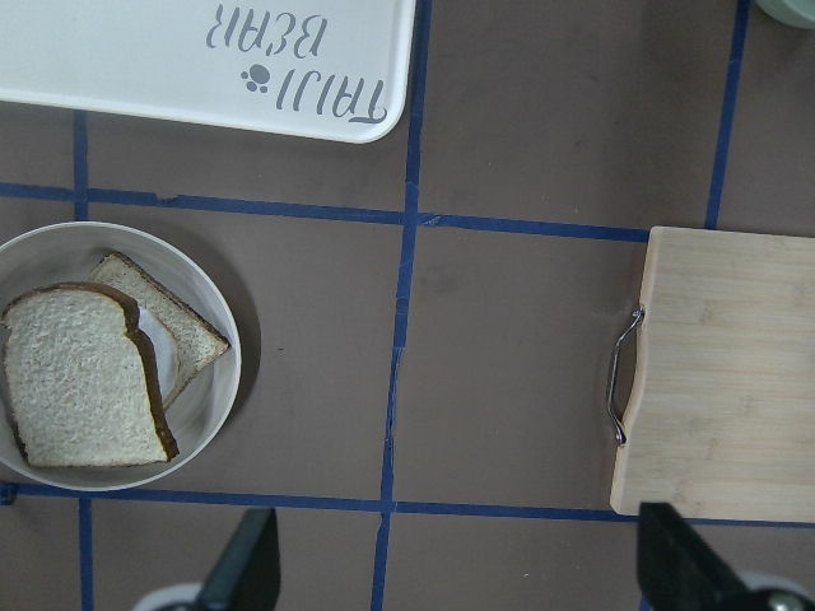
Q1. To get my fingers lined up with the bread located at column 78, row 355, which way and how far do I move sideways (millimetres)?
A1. left by 242 mm

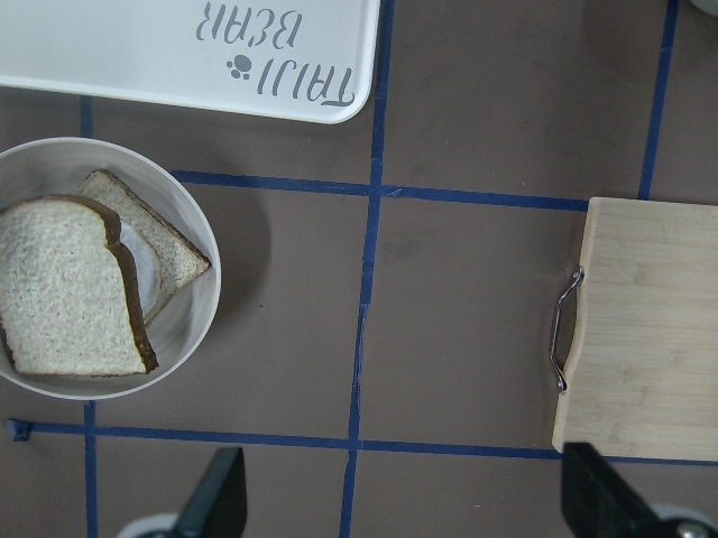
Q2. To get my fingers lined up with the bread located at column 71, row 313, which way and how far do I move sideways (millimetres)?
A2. left by 215 mm

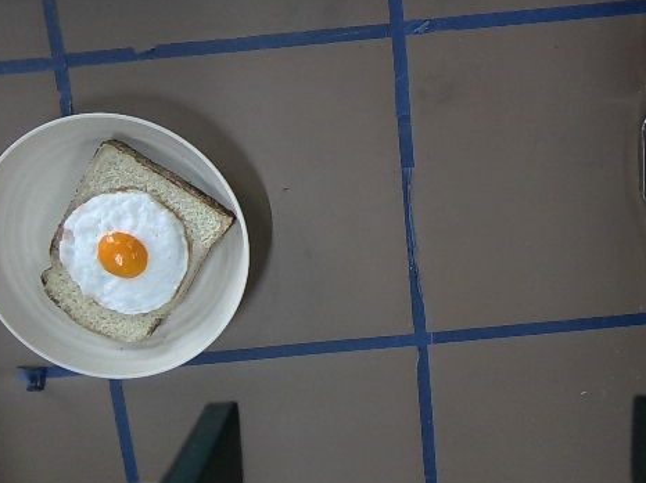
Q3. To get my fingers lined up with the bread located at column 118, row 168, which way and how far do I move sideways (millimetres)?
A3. left by 201 mm

